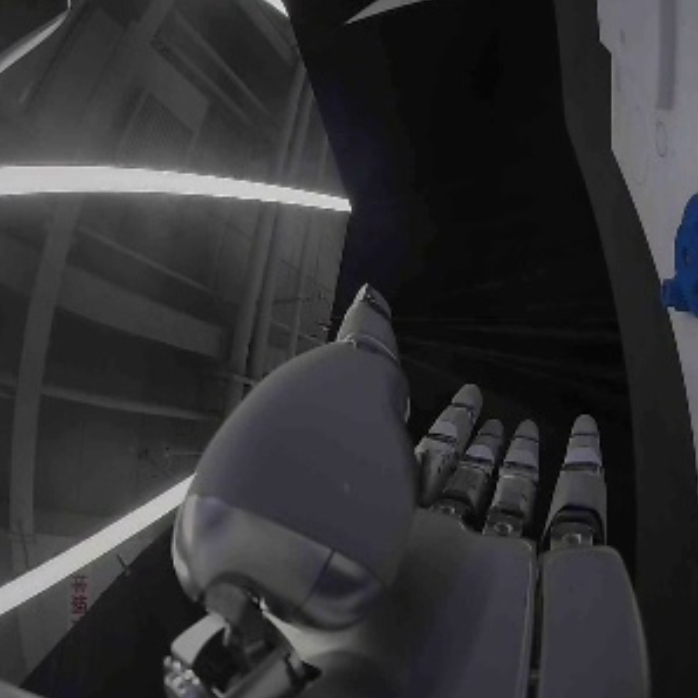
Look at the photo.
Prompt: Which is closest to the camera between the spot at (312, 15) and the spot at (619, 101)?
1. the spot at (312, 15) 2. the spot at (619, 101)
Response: 2

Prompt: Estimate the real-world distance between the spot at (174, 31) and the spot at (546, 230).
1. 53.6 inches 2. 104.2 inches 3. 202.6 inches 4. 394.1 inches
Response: 2

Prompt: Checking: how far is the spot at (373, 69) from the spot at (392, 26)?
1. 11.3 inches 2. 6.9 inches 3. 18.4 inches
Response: 2

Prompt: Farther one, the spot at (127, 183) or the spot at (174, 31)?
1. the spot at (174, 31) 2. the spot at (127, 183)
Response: 1

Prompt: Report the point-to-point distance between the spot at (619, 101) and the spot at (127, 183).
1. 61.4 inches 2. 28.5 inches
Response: 1

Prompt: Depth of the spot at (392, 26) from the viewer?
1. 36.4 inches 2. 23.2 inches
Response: 1

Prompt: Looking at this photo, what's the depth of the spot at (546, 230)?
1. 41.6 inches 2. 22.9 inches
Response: 1

